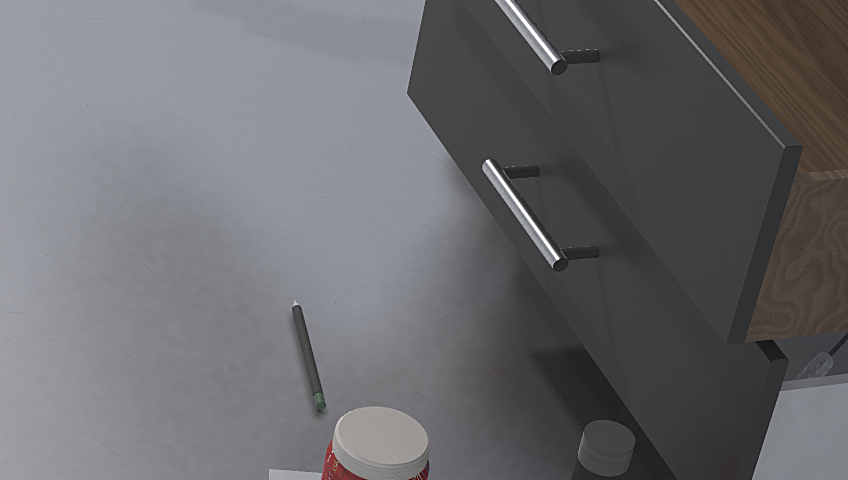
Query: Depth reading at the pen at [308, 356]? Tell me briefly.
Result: Approximately 188 centimetres.
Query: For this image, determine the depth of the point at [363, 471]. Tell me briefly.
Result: That's 160 centimetres.
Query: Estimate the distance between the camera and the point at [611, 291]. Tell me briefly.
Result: 164 centimetres, roughly.
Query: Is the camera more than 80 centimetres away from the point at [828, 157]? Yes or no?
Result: Yes.
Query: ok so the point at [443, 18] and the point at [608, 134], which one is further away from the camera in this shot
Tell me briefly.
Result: The point at [443, 18] is deeper.
